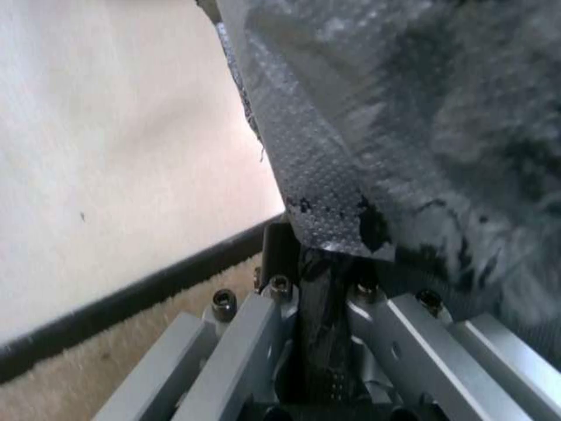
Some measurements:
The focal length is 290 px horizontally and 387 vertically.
Please estimate how far point x=121, y=303 lies from point x=8, y=202. (Unit: centimeters) Digits only. -> 19
Need depth of point x=8, y=202 from the camera. (Unit: centimeters) Digits only. -> 26
Give me the range from the camera to point x=12, y=53. (Unit: centimeters) Digits only. -> 21
